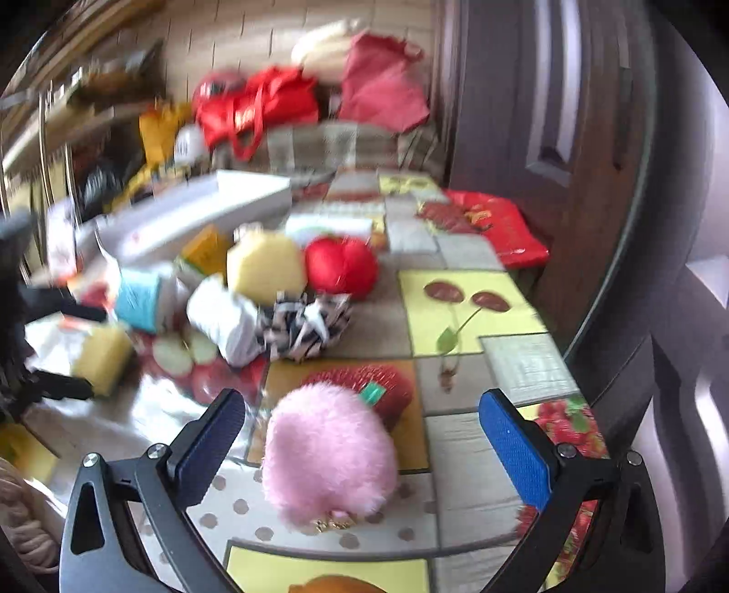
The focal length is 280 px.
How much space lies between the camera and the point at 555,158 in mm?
456

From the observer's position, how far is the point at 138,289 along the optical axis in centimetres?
18.7

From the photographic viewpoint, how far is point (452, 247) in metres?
0.324

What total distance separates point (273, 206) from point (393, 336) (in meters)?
0.303

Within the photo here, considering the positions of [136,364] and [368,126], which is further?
[368,126]

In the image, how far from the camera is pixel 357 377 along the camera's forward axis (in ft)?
0.603

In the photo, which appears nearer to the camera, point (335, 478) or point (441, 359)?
point (335, 478)

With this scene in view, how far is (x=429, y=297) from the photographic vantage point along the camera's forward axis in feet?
0.826

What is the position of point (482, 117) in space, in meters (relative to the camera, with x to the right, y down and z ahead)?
(0.343, -0.541, 0.603)

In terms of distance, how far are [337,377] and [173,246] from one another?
262 millimetres

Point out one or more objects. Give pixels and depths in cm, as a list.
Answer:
- dark door (569, 137): 38.8 cm
- pink fluffy pompom (330, 449): 10.5 cm

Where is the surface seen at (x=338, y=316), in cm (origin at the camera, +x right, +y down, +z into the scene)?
(-1.5, 0.5, 18.6)

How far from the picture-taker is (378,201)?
0.456 meters

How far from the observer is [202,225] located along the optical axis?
305 mm

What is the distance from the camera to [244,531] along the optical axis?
0.101 meters

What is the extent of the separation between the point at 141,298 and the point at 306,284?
0.487ft

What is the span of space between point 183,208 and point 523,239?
2.457ft
